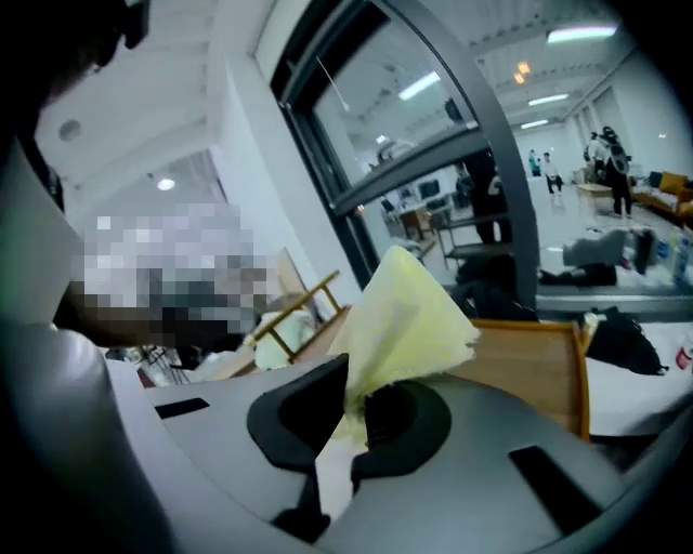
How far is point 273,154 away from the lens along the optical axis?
30.06 inches

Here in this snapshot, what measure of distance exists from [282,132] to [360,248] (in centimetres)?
92.0

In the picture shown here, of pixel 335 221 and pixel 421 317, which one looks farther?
pixel 335 221

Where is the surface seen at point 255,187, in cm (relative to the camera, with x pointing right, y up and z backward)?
(-73.4, 64.3, -101.3)

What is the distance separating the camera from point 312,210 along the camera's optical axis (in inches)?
36.36

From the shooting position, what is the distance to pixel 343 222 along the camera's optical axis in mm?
1038

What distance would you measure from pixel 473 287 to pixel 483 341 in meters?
0.372

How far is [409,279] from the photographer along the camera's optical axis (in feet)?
0.346

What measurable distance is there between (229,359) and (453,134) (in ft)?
8.190

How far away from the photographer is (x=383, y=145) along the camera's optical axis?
1.948ft

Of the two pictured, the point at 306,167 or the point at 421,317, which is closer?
the point at 421,317

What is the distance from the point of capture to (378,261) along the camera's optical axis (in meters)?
1.224

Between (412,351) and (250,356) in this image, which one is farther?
(250,356)

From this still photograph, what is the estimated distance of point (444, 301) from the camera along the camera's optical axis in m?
0.100

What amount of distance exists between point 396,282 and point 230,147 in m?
1.894

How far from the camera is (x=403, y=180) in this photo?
0.584 metres

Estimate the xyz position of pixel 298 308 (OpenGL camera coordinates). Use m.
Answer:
(-0.181, -0.110, -0.505)

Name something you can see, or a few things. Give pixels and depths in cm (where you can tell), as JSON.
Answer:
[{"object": "shelf", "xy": [531, 357]}, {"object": "cloth", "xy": [405, 318], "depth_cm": 10.0}]
